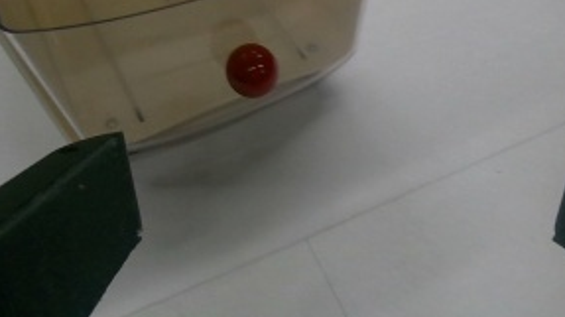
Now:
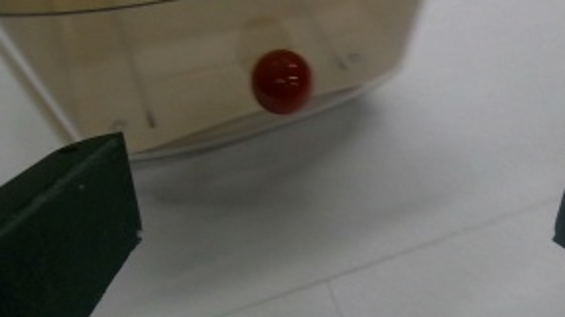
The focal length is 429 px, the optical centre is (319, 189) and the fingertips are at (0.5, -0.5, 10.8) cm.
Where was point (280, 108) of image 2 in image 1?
[253, 92]
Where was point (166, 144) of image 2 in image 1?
[155, 135]
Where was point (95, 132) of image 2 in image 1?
[93, 132]
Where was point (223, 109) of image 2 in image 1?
[201, 101]
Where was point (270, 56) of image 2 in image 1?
[240, 49]
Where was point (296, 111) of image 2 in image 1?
[267, 94]
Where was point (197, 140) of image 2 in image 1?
[183, 129]
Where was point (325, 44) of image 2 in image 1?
[286, 37]
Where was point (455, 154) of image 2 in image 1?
[408, 124]
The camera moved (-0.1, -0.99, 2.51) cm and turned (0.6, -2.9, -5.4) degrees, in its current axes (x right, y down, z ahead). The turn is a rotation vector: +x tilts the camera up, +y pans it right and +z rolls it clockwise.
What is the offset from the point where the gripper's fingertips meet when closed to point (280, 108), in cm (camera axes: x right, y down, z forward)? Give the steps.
In image 1: (253, 92)
Lens distortion: small
With the camera's turn undone = (253, 92) rotated by (-0.6, 2.9, 5.4) degrees = (284, 93)
Shift in y = 93 - 108 = -15 px
Pixels from centre = 93 - 189 = -96 px
Depth = (focal length * move down - pixels from centre * move ahead) / shift = (429 * (-0.99) - (-96) * 2.51) / (-15) = (-424.71 - (-240.96)) / (-15) = -183.75 / (-15) = 12.2 cm
Right of the camera = (x - centre x) * depth / focal length = (280 - 319) * 12.2 / 429 = -1.1 cm
Down from the camera = (y - centre y) * depth / focal length = (108 - 189) * 12.2 / 429 = -2.3 cm
Offset = (right, down, depth) - fingertips = (-1.1, -2.3, 12.2) - (0.5, -0.5, 10.8) = (-1.6, -1.8, 1.4) cm
Between the fingers? no
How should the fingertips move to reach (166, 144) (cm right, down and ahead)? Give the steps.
In image 1: (155, 135)
Lens distortion: small
With the camera's turn undone = (155, 135) rotated by (-0.6, 2.9, 5.4) degrees = (185, 127)
Shift in x = 185 - 166 = 19 px
Pixels from centre = 185 - 319 = -134 px
Depth = (focal length * move right - pixels from centre * move ahead) / shift = (429 * (-0.1) - (-134) * 2.51) / 19 = (-42.9 - (-336.34)) / 19 = 293.44 / 19 = 15.4 cm
Right of the camera = (x - centre x) * depth / focal length = (166 - 319) * 15.4 / 429 = -5.5 cm
Down from the camera = (y - centre y) * depth / focal length = (144 - 189) * 15.4 / 429 = -1.6 cm
Offset = (right, down, depth) - fingertips = (-5.5, -1.6, 15.4) - (0.5, -0.5, 10.8) = (-6.0, -1.1, 4.6) cm
Between the fingers? no
